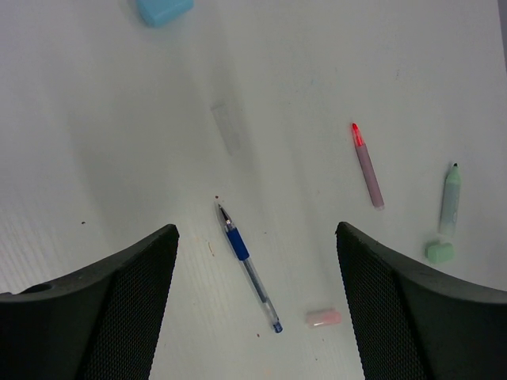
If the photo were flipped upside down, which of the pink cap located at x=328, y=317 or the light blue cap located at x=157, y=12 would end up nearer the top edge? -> the pink cap
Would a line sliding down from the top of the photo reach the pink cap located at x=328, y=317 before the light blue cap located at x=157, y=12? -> no
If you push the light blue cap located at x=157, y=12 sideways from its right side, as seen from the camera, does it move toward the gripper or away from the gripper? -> away from the gripper
